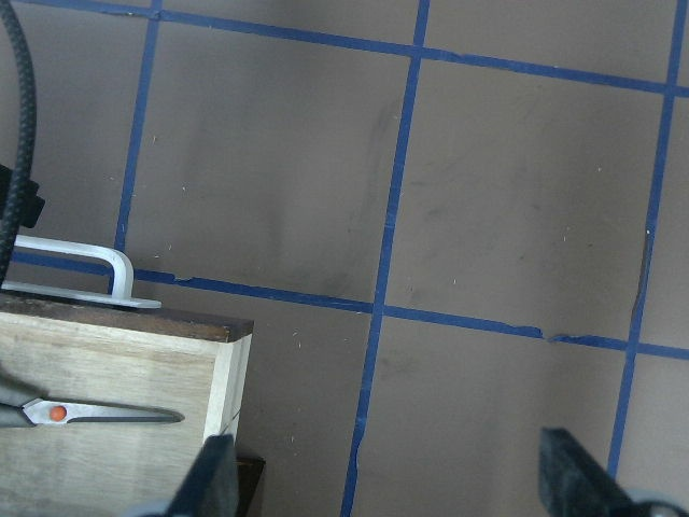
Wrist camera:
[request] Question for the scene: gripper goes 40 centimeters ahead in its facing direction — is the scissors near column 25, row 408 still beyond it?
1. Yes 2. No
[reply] 2
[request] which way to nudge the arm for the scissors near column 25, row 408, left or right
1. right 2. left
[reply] 2
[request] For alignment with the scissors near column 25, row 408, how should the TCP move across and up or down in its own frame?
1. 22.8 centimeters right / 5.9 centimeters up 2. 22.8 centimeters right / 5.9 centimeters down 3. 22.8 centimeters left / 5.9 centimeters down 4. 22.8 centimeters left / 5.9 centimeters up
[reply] 3
